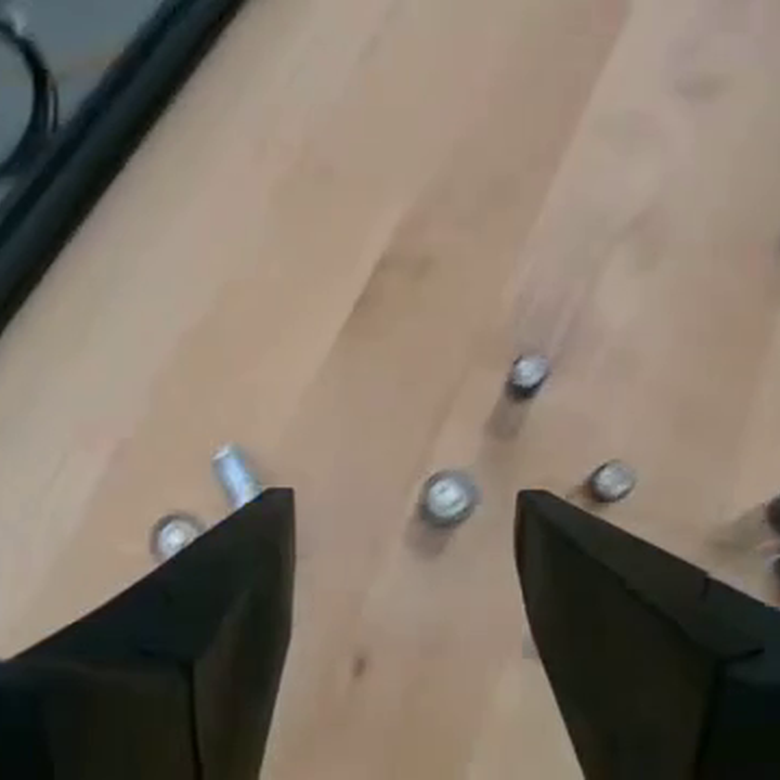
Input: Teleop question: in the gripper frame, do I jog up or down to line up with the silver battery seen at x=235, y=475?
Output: down
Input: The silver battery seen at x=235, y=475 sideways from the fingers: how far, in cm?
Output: 4.9 centimeters to the left
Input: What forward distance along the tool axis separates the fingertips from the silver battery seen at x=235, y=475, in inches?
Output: 4.2 inches
